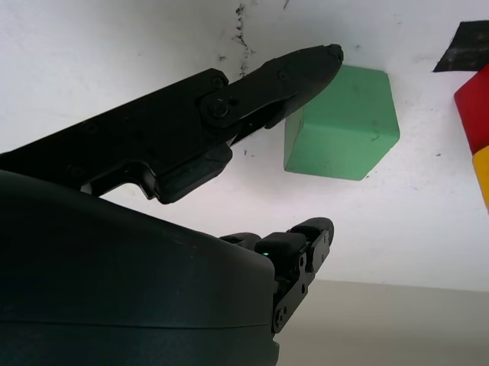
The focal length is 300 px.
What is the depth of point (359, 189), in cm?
29.3
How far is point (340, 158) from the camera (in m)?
0.166
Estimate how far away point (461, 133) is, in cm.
21.2
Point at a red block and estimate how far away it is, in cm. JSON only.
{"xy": [472, 95], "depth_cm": 16.3}
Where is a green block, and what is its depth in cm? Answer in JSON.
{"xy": [338, 136], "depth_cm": 14.9}
